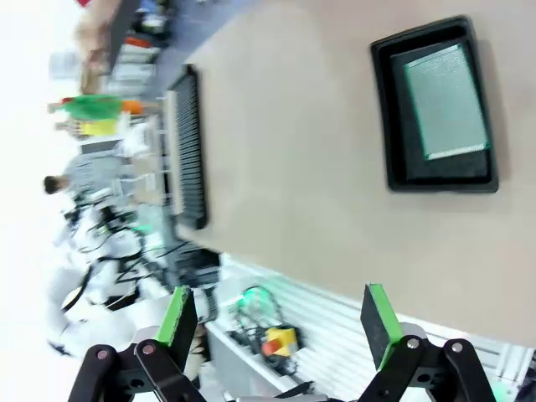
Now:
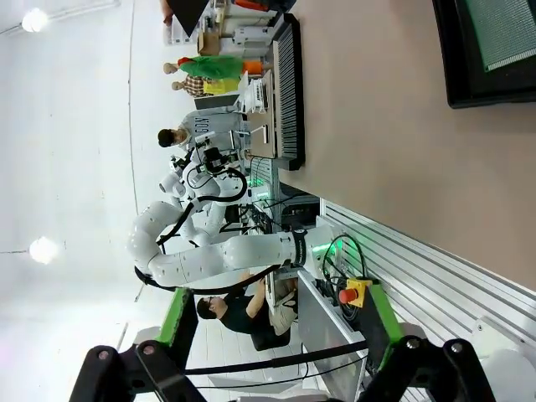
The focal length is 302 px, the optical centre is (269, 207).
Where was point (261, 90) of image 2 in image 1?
[146, 134]
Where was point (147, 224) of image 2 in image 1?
[53, 293]
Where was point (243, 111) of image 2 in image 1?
[126, 155]
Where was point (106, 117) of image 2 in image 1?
out of view
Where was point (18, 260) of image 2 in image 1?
out of view
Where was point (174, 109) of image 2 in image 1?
[55, 152]
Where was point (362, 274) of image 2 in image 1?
[279, 323]
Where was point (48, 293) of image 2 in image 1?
out of view
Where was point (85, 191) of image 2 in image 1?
out of view
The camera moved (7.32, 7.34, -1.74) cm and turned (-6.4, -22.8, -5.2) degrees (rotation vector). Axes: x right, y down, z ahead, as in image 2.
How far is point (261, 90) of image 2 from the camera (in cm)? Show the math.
In image 1: (146, 134)
Lens distortion: too large to triangulate
Depth by eye ≈ 209.0 cm
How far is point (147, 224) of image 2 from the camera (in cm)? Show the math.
In image 1: (53, 293)
Lens distortion: too large to triangulate
Depth by eye ≈ 100.8 cm
